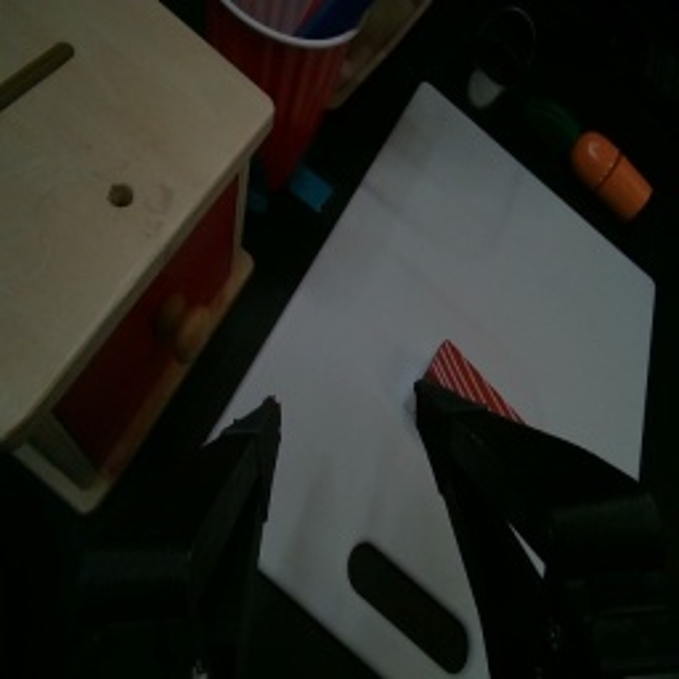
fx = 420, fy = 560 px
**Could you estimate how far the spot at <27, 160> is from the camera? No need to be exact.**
0.15 m.

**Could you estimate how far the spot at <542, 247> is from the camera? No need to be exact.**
0.36 m.

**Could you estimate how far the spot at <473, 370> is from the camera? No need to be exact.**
0.26 m.

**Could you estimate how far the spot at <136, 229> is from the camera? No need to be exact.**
0.15 m.

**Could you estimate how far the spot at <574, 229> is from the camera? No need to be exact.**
0.38 m.

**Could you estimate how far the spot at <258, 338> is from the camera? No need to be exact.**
0.26 m.

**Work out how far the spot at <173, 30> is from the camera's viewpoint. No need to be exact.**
0.19 m.

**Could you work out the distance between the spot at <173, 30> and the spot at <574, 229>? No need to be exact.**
0.35 m.

